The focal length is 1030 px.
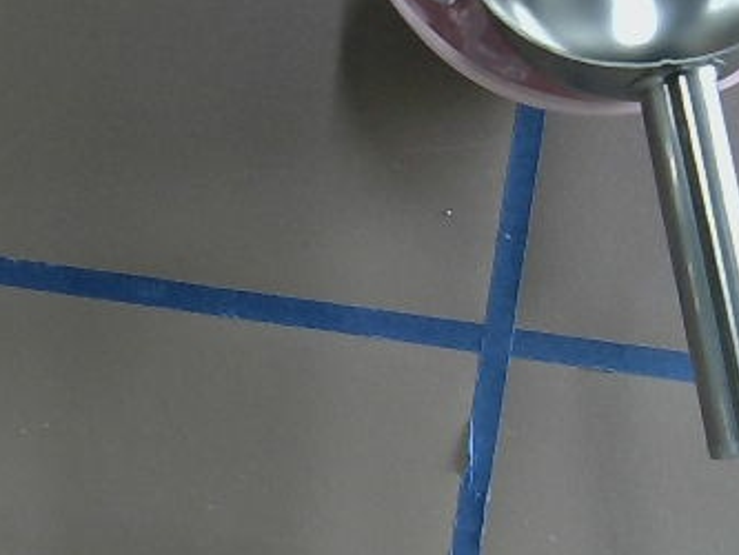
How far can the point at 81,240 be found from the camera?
1.177 ft

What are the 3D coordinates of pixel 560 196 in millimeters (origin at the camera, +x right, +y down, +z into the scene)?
(65, -28, 354)

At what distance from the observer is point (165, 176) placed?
359 millimetres

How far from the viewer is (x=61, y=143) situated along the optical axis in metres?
0.36

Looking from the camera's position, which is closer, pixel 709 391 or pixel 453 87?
pixel 709 391

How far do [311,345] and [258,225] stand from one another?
4.5cm

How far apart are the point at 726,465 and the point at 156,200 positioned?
216 millimetres

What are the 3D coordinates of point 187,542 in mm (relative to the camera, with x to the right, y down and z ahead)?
(-63, 92, 350)

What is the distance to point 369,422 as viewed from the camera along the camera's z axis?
35.1 centimetres

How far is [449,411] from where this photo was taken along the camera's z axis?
35.0 cm

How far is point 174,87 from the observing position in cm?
36.1

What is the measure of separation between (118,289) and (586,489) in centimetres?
17.5

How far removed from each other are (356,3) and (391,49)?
0.02 m

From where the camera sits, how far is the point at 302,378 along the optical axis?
1.157ft

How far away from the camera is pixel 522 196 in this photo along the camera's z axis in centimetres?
35.4

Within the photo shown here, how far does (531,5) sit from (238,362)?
0.514ft

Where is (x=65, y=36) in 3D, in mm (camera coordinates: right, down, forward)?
(-106, -84, 364)

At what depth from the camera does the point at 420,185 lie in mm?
356

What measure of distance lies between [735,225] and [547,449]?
128mm

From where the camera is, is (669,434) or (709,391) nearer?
(709,391)
